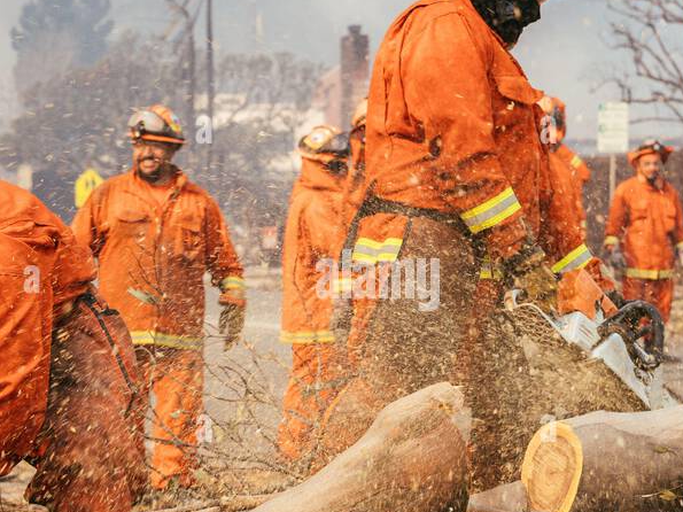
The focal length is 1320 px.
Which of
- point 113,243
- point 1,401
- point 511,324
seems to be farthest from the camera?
point 113,243

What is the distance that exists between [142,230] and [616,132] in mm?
5755

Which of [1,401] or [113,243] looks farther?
[113,243]

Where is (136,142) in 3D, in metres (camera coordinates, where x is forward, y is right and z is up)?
(7.29, -1.12, 0.61)

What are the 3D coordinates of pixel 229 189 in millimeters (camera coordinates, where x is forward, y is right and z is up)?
(24871, -2098, 1226)

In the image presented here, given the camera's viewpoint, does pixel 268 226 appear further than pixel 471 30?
Yes

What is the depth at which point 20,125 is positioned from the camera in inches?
1033

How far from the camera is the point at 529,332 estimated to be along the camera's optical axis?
12.9 feet

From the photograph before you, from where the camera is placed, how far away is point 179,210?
23.6 feet

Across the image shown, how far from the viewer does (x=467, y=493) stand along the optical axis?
124 inches

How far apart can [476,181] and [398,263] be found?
0.34 m

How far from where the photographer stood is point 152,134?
7270 mm

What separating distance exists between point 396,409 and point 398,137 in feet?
4.20

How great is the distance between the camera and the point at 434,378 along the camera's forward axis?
4045mm

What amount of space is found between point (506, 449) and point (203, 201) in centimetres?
375

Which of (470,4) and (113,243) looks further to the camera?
(113,243)

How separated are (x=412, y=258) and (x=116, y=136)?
22.0 metres

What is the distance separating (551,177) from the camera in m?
4.57

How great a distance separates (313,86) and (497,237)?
2329cm

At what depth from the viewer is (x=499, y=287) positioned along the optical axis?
413 centimetres

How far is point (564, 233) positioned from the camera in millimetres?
4669

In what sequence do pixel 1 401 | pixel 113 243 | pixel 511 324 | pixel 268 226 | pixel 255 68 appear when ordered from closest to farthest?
1. pixel 1 401
2. pixel 511 324
3. pixel 113 243
4. pixel 268 226
5. pixel 255 68

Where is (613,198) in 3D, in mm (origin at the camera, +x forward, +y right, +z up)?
(10490, 2164, 460)
